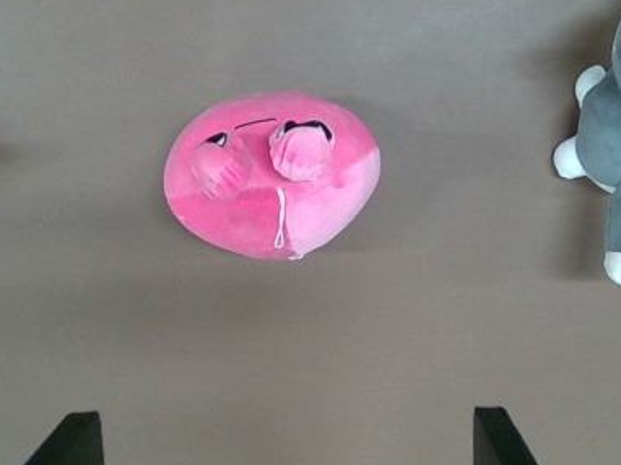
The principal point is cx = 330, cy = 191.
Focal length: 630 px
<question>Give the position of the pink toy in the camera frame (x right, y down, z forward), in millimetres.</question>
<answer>(-44, -14, 484)</answer>
